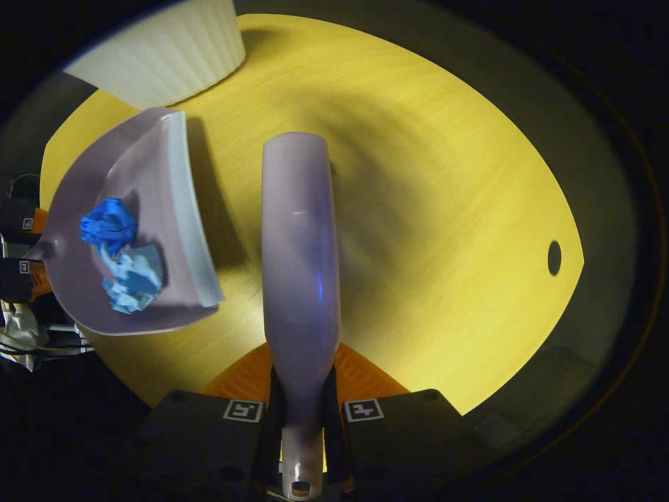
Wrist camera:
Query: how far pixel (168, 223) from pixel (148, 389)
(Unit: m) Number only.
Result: 0.236
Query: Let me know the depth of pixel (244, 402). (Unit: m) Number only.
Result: 0.059
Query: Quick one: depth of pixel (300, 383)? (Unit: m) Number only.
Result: 0.086
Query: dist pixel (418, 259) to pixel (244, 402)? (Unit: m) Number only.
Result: 0.150
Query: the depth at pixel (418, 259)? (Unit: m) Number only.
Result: 0.160
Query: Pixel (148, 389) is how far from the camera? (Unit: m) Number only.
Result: 0.142
